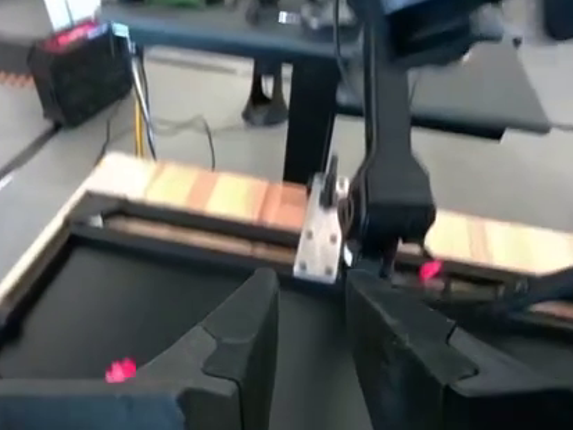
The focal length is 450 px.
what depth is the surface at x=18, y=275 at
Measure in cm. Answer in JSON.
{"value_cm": 49.2}
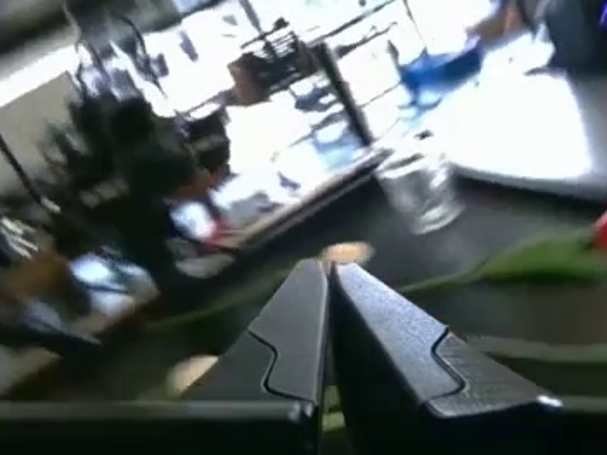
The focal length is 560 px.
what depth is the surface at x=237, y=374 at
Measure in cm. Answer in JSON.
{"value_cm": 6.4}
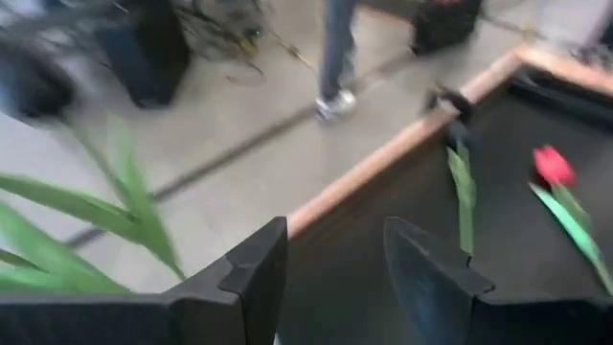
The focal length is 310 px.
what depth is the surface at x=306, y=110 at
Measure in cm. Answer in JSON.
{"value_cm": 196.0}
